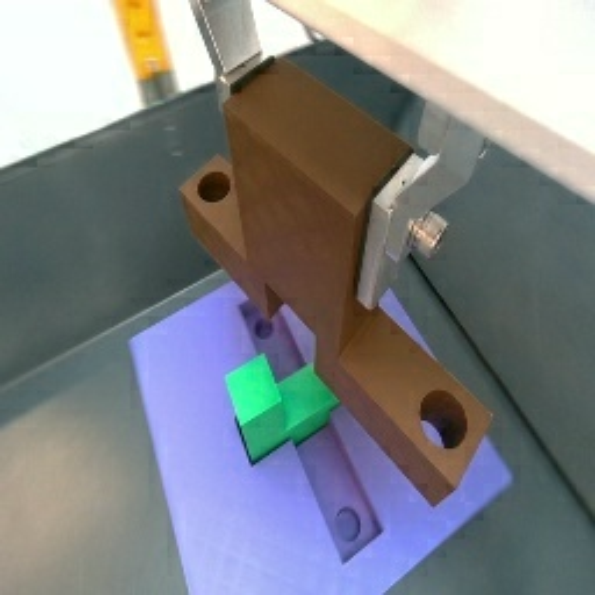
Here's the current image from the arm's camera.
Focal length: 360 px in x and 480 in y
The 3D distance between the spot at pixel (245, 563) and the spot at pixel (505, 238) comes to 31.6 centimeters.
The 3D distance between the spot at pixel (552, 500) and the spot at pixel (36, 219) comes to 48.2 centimeters.
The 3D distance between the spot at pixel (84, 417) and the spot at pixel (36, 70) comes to 32.6 centimeters.
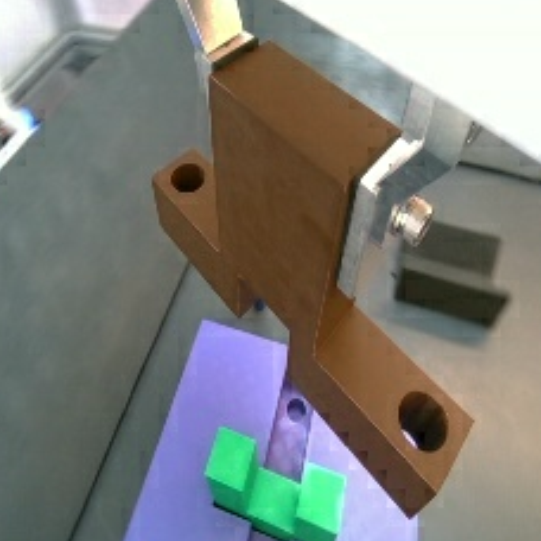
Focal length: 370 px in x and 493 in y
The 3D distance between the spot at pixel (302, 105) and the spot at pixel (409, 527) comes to 28.1 centimeters.
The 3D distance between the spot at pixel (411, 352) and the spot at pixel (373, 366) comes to 29.7 centimeters.
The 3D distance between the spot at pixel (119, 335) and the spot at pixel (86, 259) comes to 7.3 centimeters.
